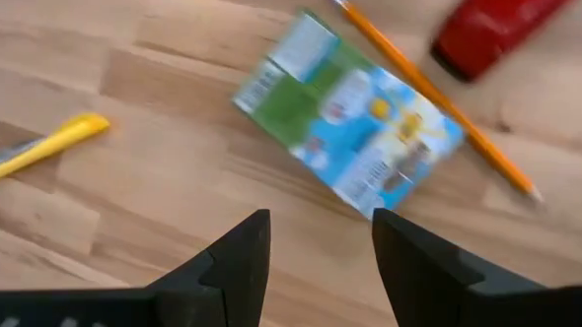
Input: Which is the far one, the surface at (122,231) or the surface at (337,294)?
Output: surface at (122,231)
Input: Need the closer of the surface at (437,308) and the surface at (164,166) to the camera.
Output: surface at (437,308)
Input: Can you tell how far the surface at (322,33) is from the camera? [inches] Number only.
Output: 7.3
Input: Where along the depth axis is the surface at (116,7), counting from the camera? [inches] Number only.
Output: 9.9
Input: How far is it from the surface at (337,294) over to the surface at (164,166)? [inches] Number only.
Output: 6.0
Input: how far is the surface at (122,231) from the surface at (116,7) in real life
[inches] Number only.
Output: 6.9
Input: Report the depth value at the surface at (99,236). [inches] Number only.
Output: 9.9
Input: Between the surface at (437,308) and the surface at (322,33), what's the distance? [inches] Number only.
Output: 6.3
